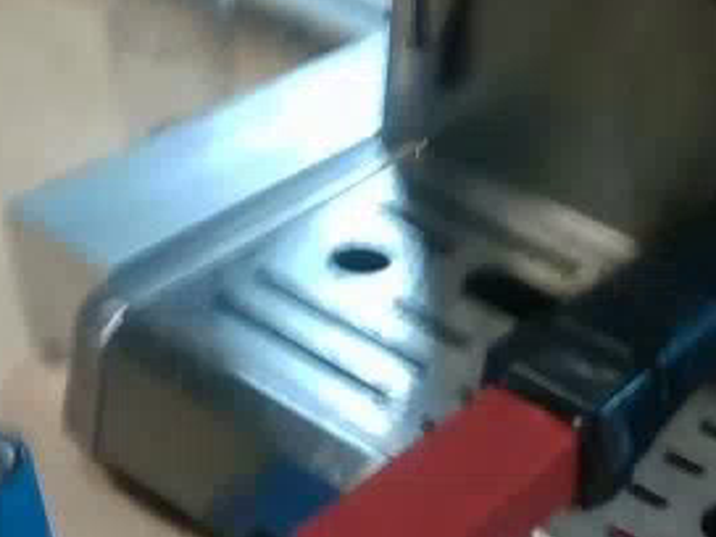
> Depth of the spot at pixel 85,61 from the viewer in inches? Roughly is fine. Leave out the unit.
27
> camera to the spot at pixel 617,254 distance pls
Use inches. Roughly is fine. Leave out the unit.
18
> Depth comparison between the spot at pixel 351,467 and the spot at pixel 114,525: which is farther?
spot at pixel 114,525
